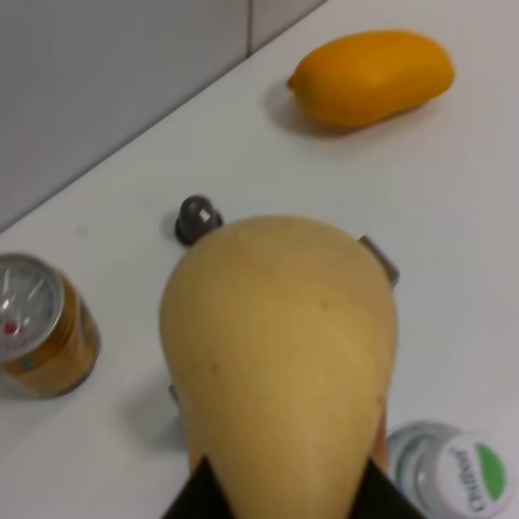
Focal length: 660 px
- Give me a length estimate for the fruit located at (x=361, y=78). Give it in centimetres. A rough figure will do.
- 11 cm
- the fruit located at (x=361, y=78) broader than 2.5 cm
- Yes
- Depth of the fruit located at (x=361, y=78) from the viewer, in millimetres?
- 444 mm
